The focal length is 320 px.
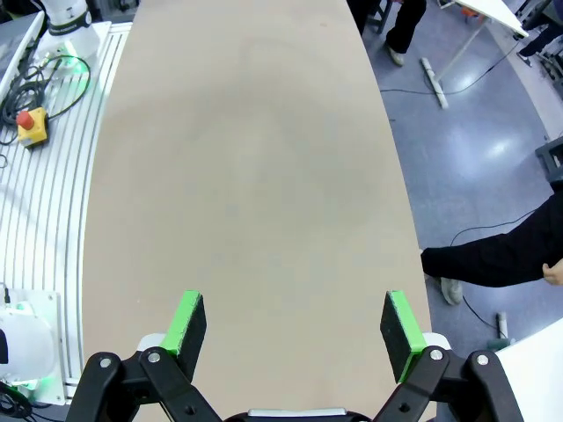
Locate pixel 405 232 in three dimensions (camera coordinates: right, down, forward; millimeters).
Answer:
(232, 27, 579)

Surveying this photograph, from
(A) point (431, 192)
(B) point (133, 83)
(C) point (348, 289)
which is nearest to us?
(C) point (348, 289)

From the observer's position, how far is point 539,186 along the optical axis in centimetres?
200.7

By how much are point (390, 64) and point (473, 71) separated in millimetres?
980

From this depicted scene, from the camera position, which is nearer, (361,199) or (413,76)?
(361,199)

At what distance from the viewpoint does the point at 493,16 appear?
111.6 centimetres

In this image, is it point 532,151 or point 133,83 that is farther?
point 532,151

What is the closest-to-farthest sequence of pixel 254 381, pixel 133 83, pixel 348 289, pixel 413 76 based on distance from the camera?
1. pixel 254 381
2. pixel 348 289
3. pixel 133 83
4. pixel 413 76

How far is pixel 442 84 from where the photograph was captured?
6.912ft

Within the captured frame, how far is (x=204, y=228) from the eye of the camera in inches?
19.94

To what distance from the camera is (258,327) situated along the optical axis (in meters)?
0.472

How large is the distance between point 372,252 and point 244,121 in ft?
1.111

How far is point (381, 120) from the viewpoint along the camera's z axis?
2.165 feet

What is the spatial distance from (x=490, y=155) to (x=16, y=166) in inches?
102.49

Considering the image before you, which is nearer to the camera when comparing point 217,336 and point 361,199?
point 217,336

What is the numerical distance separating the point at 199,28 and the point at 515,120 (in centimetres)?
277.6

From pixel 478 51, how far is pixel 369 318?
10.613 feet

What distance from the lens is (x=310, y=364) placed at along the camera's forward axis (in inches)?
18.42

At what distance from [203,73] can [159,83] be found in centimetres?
9.4

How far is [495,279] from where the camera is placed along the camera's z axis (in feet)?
3.223

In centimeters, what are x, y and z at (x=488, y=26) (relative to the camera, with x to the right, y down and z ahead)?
(248.0, -231.4, 277.1)

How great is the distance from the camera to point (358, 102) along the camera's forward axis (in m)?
0.663

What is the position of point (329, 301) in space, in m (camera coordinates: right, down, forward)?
(0.076, 0.135, 0.508)
